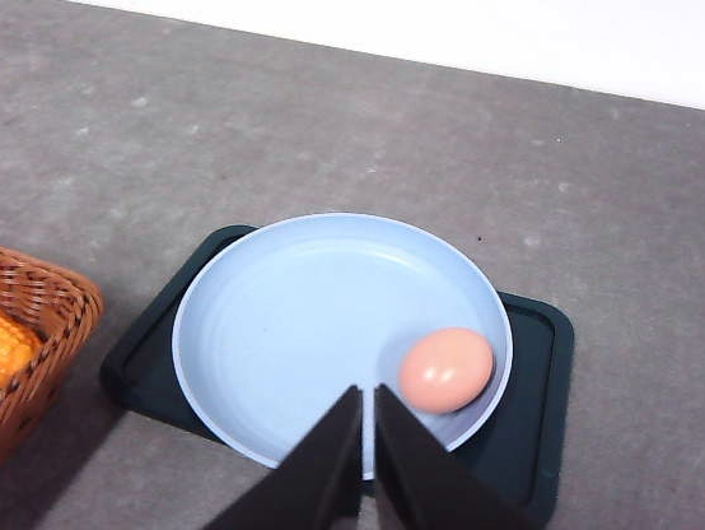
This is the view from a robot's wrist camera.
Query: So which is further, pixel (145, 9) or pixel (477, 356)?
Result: pixel (145, 9)
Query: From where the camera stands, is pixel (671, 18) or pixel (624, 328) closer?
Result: pixel (624, 328)
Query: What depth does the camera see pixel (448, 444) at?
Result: 0.295m
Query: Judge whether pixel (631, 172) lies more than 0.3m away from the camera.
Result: yes
